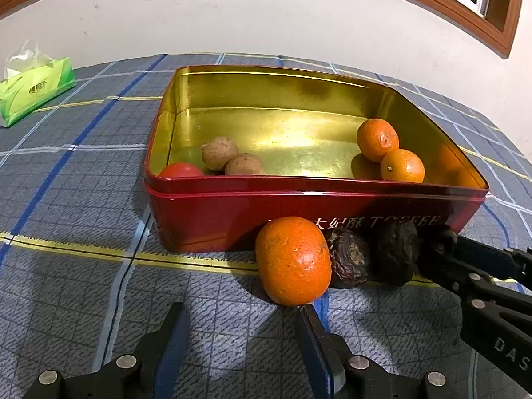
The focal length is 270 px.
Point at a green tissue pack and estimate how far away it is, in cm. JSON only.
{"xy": [31, 91], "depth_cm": 25.8}
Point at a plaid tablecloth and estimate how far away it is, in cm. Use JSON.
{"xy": [40, 293], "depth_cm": 12.5}
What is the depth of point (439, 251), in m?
0.137
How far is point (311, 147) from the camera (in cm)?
22.5
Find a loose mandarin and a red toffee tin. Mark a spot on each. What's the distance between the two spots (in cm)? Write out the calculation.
Loose mandarin: at (293, 260), depth ≈ 10.9 cm
Red toffee tin: at (310, 213), depth ≈ 13.3 cm
Gap across the image ≈ 2.5 cm
Depth gap = 13.3 − 10.9 = 2.4 cm
Total distance = √(gap across the image² + depth gap²) = √(2.5² + 2.4²) = 3.5 cm
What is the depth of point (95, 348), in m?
0.112
